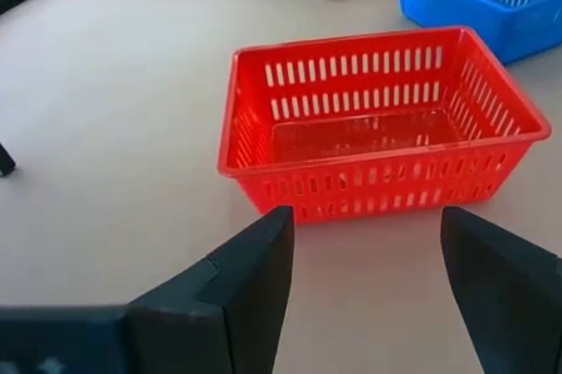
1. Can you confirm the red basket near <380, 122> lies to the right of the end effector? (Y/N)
Y
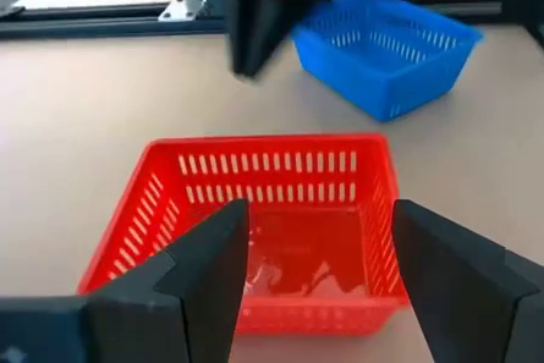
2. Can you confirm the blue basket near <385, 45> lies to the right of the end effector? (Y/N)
Y
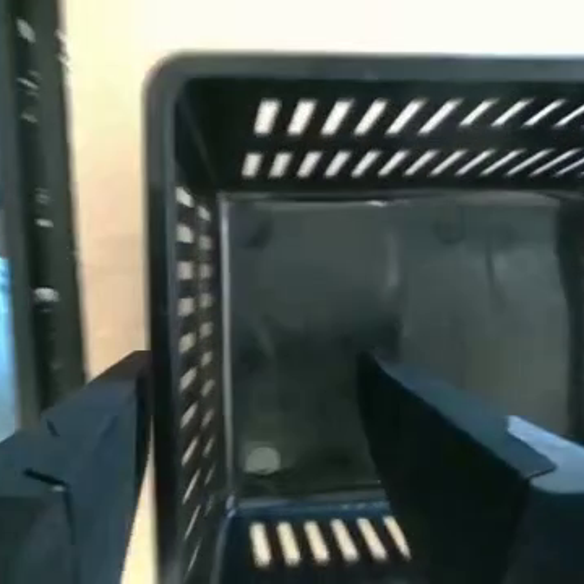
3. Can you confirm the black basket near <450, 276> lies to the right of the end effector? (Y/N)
Y
